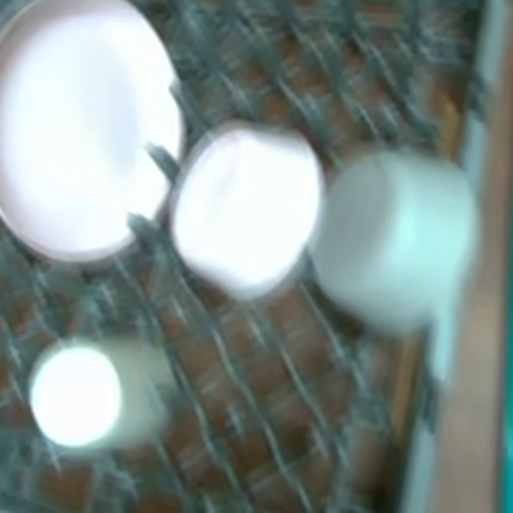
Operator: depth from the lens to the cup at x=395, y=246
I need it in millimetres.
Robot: 352 millimetres
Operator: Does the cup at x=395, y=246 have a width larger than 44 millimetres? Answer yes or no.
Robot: Yes
